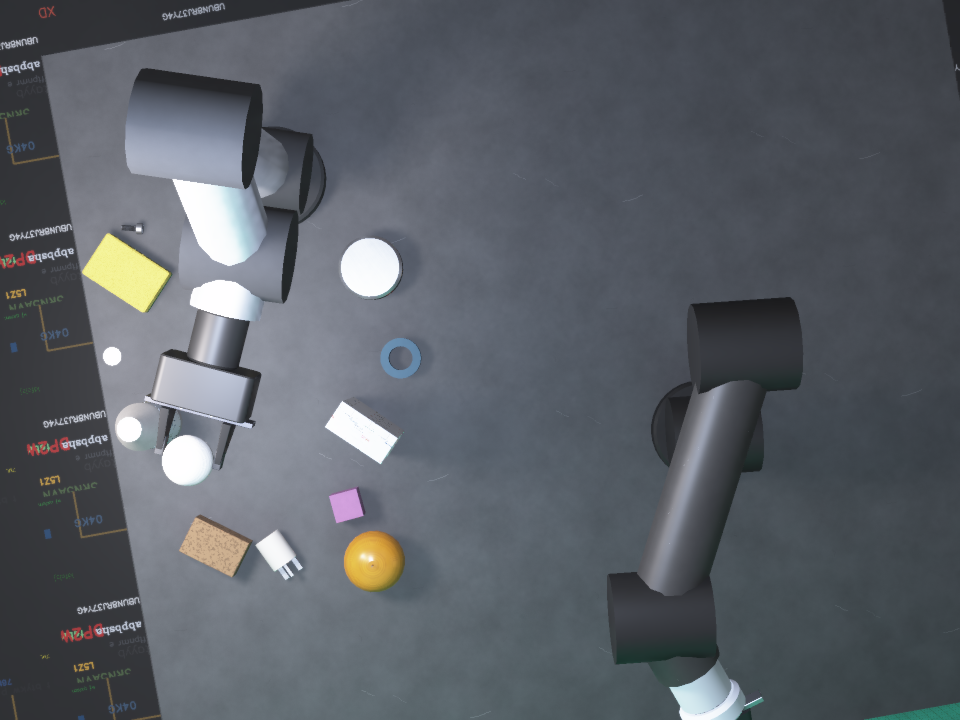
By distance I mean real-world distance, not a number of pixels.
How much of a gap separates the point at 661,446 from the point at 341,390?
435 mm

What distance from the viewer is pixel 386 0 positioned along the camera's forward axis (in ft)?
6.900

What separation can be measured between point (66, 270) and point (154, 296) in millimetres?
847

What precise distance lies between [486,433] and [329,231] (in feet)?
1.131

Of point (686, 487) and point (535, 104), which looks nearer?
point (686, 487)

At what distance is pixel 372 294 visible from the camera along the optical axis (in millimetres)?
2071

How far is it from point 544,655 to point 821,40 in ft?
2.983

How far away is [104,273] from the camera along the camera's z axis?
2079 millimetres

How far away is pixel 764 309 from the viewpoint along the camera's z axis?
5.517ft

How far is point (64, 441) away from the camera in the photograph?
286.3 centimetres

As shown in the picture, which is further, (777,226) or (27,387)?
(27,387)

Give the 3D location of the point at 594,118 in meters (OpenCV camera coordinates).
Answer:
(0.154, -0.325, 2.104)

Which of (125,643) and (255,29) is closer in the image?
(255,29)

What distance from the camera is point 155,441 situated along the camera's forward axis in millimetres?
1974

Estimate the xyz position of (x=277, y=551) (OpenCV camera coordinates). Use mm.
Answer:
(-269, 254, 2076)

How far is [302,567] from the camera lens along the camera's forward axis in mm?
2100

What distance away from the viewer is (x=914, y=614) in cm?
210.9
